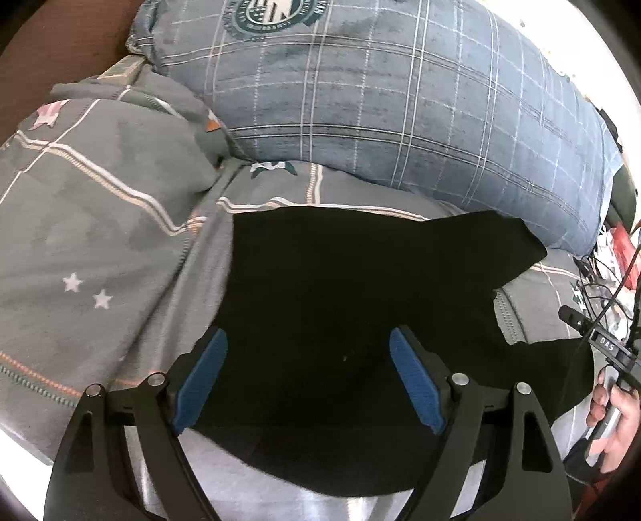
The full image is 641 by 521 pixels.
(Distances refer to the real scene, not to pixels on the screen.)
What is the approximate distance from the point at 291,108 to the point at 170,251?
0.263m

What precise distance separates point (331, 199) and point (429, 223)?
0.131m

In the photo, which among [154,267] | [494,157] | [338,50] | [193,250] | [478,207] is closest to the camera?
[154,267]

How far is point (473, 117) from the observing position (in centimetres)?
29.3

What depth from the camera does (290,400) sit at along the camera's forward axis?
15.2cm

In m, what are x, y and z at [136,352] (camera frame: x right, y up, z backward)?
(-0.142, -0.075, -0.157)

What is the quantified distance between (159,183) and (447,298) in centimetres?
32.6

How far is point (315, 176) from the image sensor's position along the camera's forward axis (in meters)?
0.347

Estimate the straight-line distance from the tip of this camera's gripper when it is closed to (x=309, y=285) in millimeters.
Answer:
86

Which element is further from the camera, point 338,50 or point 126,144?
point 338,50

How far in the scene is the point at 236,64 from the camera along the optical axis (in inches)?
10.76

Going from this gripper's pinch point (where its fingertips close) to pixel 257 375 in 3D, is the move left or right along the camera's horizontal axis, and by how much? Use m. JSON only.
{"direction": "left", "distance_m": 0.037}

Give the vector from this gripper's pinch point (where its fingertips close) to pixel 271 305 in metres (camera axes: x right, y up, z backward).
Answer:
(-0.031, -0.002, -0.071)

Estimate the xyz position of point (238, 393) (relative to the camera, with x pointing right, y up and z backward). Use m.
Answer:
(-0.051, -0.094, -0.154)

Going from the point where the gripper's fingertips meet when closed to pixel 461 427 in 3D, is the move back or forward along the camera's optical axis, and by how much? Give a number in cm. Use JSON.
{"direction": "back", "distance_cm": 8.3}

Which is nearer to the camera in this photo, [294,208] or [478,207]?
[294,208]

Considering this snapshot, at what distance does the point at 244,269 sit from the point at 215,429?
0.142 m

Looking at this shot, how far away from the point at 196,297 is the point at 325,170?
0.266 m

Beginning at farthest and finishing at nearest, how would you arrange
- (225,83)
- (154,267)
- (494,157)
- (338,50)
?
(494,157)
(225,83)
(338,50)
(154,267)

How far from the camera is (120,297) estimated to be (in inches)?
6.09

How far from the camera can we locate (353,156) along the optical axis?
0.356 meters

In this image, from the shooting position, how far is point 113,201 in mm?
175

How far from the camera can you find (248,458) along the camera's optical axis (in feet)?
0.409

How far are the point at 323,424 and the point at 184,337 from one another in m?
0.126

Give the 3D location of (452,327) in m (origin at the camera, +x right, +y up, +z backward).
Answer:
(0.134, -0.061, -0.197)

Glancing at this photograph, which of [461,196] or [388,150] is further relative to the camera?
[461,196]

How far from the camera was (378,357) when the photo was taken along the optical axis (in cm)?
17.6
